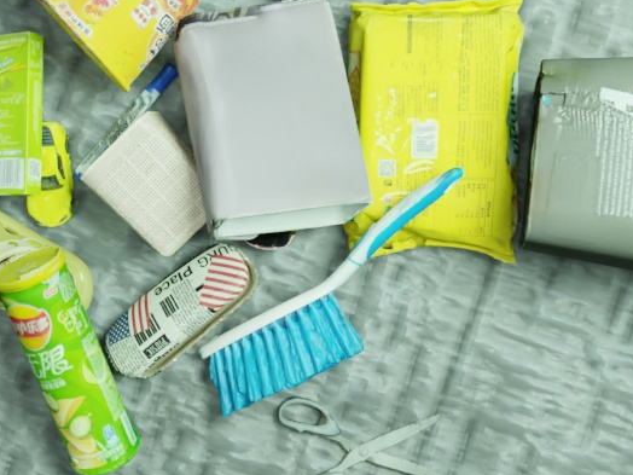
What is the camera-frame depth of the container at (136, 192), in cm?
104.4
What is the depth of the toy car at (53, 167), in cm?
109.1
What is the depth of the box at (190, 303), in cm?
104.7
